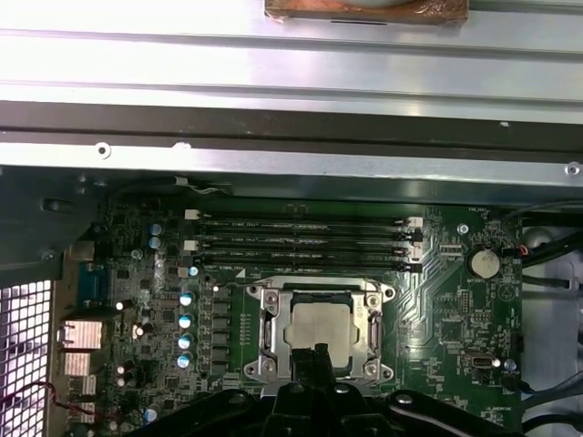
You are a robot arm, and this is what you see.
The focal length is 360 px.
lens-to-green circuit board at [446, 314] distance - 0.252 meters
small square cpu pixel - [319, 329]
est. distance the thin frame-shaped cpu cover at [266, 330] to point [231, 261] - 0.052 meters
